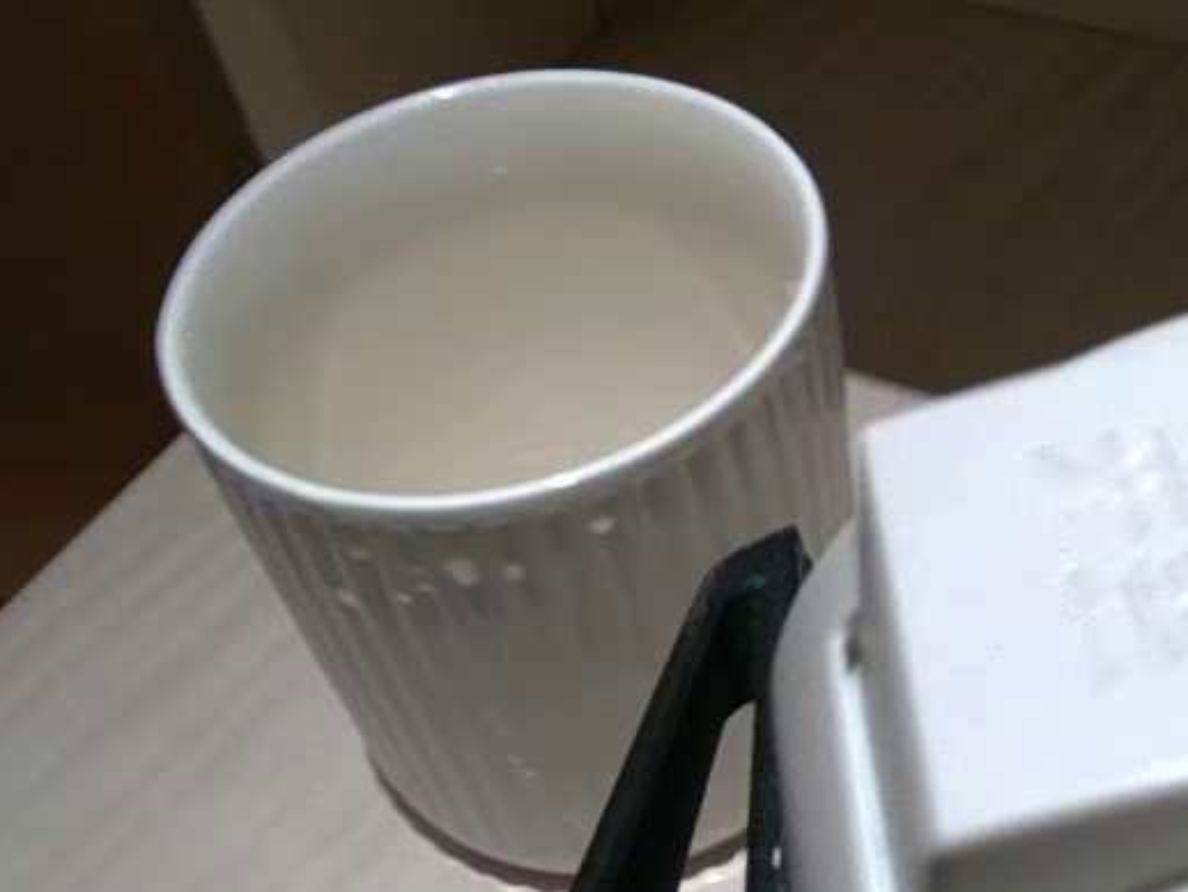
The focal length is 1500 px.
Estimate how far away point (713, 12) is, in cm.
47.1
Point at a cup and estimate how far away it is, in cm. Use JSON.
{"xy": [499, 341], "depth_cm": 26.9}
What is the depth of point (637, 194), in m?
0.258
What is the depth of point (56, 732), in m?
0.304
